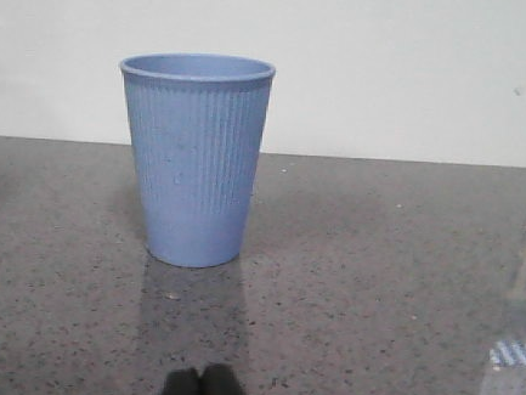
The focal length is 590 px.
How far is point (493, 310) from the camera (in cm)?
30.6
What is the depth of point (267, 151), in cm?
55.5
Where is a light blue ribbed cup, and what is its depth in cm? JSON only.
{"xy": [196, 105], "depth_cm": 28.5}
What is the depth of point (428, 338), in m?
0.280
